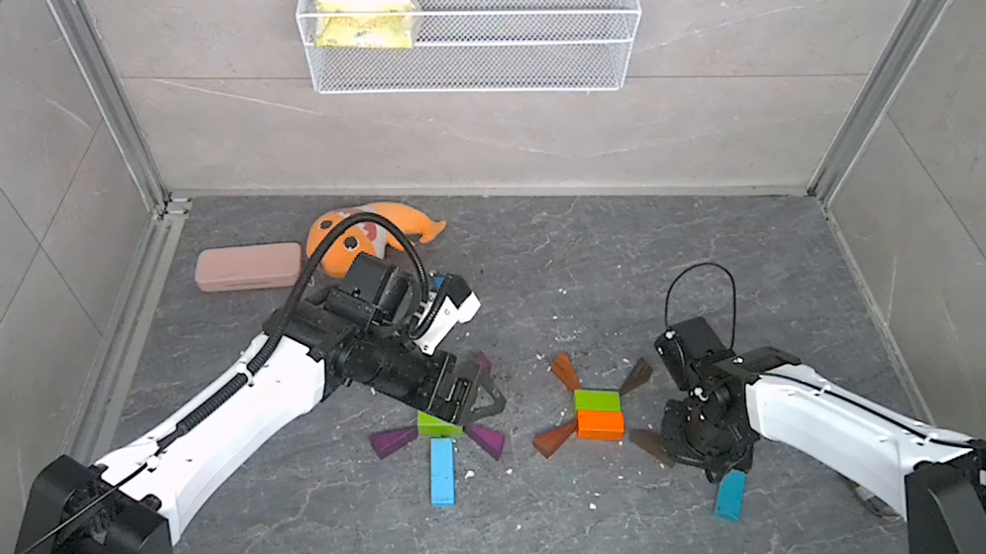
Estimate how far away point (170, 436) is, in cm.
47.7
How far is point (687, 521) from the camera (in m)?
0.872
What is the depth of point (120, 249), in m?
1.176
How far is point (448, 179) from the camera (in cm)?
124.9
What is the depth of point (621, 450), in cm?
93.2
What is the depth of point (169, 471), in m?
0.461
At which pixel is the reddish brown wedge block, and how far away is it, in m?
(548, 441), 0.912 m
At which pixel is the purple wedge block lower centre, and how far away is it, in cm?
(493, 442), 92.0 cm
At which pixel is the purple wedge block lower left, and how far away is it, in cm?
(384, 441), 91.9 cm
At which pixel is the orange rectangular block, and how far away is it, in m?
(592, 425), 0.917 m
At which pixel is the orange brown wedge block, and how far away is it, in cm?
(561, 367), 98.8 cm
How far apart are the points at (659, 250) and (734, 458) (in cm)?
42.8
